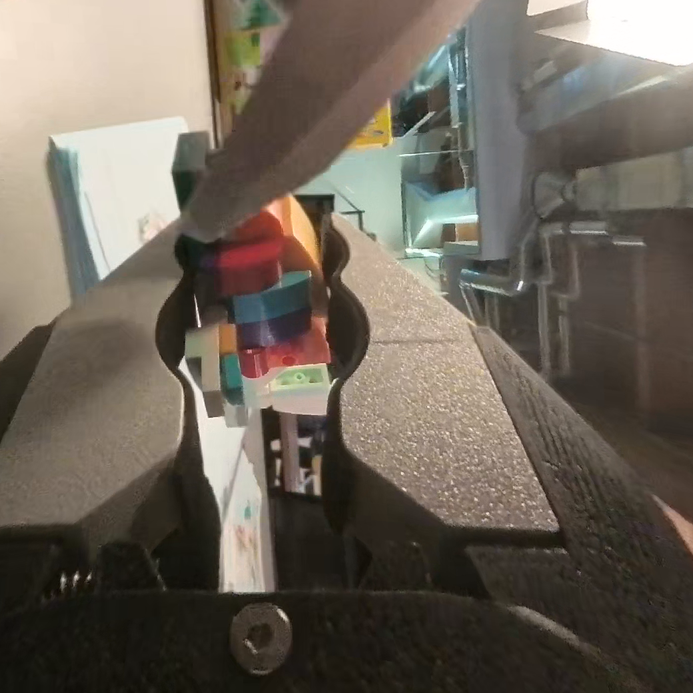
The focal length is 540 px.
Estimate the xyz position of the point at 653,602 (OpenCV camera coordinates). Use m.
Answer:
(0.031, 0.026, 0.067)

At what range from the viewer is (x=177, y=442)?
0.240 ft

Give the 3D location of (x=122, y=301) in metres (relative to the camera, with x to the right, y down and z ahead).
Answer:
(-0.042, -0.009, 0.095)

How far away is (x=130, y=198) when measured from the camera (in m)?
0.18

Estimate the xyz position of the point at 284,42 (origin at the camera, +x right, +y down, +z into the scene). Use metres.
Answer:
(-0.007, -0.034, 0.054)

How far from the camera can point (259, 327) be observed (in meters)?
0.11

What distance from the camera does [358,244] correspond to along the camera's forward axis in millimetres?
118

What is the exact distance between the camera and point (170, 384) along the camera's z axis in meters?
0.08

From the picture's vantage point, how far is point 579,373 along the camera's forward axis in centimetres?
517.5

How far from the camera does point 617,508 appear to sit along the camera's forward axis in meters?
0.07

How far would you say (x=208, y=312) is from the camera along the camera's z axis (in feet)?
0.34

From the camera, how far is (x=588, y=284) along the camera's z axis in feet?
15.68
